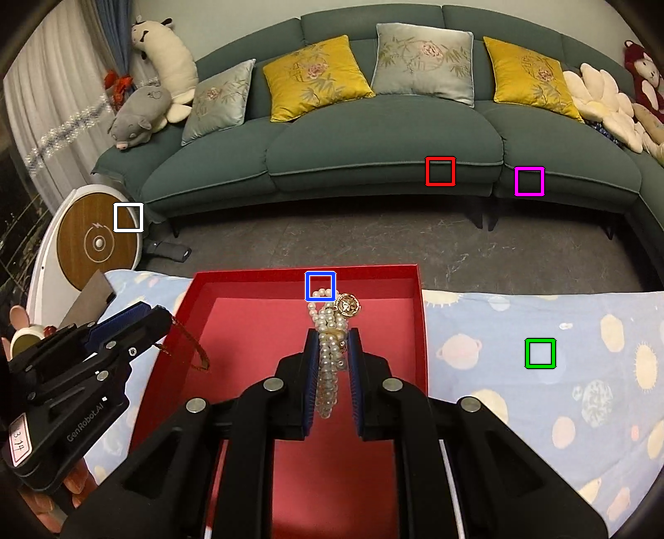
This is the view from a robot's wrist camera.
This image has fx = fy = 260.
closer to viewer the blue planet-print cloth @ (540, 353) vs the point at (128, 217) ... the blue planet-print cloth @ (540, 353)
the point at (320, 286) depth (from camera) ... 0.25m
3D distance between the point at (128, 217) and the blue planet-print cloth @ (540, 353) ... 1.40m
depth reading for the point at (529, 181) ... 0.53m
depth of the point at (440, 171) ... 0.61m
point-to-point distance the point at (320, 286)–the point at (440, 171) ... 0.54m
